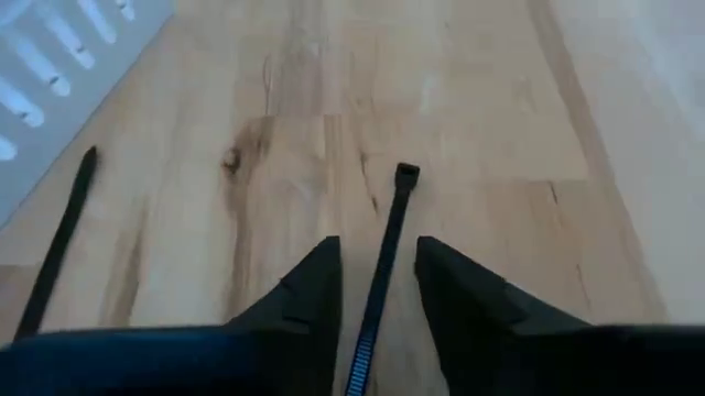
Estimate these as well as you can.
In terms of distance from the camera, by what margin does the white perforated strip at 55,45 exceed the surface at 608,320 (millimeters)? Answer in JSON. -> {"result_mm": 25}
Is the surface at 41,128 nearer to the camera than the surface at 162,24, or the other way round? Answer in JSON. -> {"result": "surface at 41,128"}
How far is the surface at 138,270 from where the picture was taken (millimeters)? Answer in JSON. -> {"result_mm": 114}
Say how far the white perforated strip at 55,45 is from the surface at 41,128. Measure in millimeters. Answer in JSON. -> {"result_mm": 29}
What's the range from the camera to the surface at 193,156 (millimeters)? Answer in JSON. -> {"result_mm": 131}
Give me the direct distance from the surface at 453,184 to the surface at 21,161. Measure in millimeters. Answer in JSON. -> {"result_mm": 145}
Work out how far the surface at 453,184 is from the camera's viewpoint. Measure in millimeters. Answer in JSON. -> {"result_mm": 119}
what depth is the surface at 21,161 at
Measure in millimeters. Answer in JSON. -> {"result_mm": 120}
